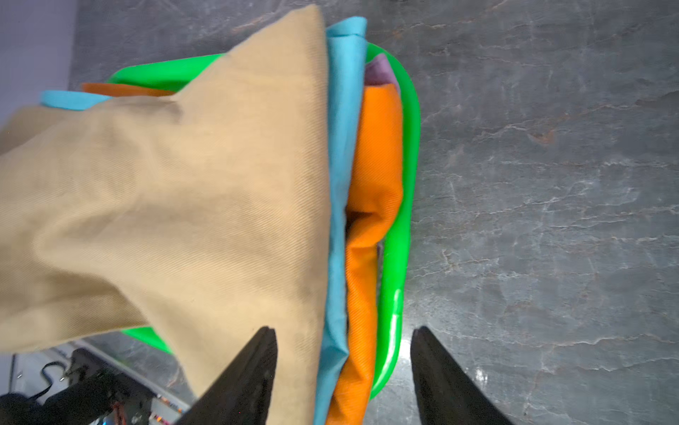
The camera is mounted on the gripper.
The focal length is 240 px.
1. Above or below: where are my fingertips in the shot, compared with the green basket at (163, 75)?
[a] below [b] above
a
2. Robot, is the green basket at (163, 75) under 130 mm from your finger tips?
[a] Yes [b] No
b
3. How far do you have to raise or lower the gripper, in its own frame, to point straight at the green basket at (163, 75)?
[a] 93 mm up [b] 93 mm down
a
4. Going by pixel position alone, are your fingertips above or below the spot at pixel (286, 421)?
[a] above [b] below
a
